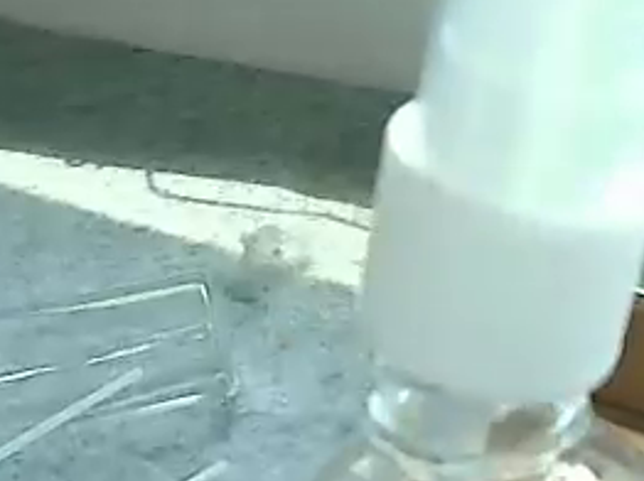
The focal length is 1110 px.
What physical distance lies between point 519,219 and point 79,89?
0.54m

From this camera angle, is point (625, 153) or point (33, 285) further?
point (33, 285)

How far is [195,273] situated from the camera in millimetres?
433

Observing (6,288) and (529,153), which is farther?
(6,288)

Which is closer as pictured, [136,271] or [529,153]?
[529,153]

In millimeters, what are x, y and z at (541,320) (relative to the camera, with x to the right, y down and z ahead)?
(17, 6, 87)

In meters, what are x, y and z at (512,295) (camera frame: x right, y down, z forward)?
(0.015, 0.004, 0.086)

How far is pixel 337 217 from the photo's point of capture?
1.502ft

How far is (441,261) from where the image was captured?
87 millimetres

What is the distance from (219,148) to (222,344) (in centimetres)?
15.7

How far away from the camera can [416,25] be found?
0.54 m

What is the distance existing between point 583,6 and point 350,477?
51 millimetres

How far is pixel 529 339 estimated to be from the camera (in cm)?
8.7

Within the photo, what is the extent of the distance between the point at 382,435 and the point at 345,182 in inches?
15.14

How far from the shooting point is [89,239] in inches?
18.38

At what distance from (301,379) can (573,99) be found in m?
0.29

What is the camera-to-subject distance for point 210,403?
364mm

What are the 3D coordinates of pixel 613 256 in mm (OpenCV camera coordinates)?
(23, 1, 86)

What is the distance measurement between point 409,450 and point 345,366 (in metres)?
0.27

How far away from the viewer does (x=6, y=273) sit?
1.481 ft

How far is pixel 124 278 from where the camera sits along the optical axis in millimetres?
438
